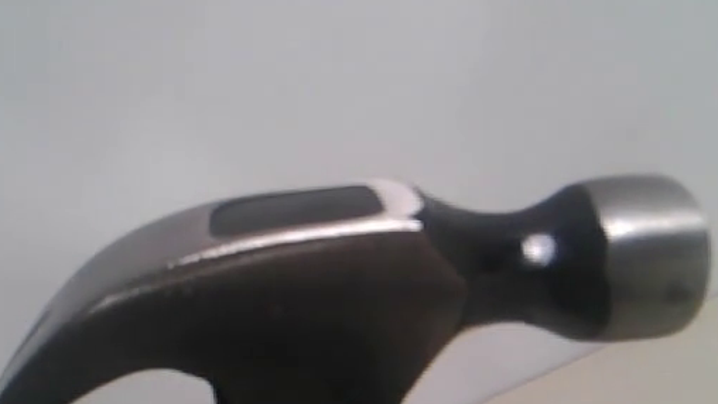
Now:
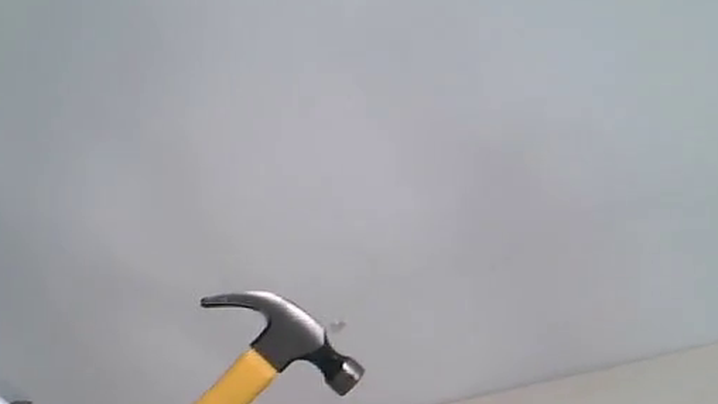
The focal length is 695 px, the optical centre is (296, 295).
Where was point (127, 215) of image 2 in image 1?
[210, 201]
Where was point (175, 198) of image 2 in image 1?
[259, 159]
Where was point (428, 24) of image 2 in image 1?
out of view
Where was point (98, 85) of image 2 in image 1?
[122, 53]
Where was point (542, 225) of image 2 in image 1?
out of view
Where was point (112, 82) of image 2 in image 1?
[137, 42]
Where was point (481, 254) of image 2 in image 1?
out of view
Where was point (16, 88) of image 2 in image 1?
[36, 96]
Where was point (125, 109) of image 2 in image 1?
[163, 70]
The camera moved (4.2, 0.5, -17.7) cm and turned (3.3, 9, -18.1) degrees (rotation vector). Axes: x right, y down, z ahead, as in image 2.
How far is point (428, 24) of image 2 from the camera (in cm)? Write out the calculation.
Same point in image 1: out of view, so can't triangulate
Estimated depth ≈ 58.1 cm
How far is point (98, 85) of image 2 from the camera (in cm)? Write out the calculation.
Same point in image 1: (122, 53)
Lens distortion: small
With the camera's turn undone = (122, 53) rotated by (-3.3, -9, 18.1) degrees = (89, 27)
Shift in y = 27 - 85 = -58 px
Pixels from centre = 27 - 295 = -268 px
Depth = (focal length × move down - pixels from centre × move ahead) / shift = (695 × 0.5 - (-268) × (-17.7)) / (-58) = (347.5 - 4743.6) / (-58) = -4396.1 / (-58) = 75.8 cm
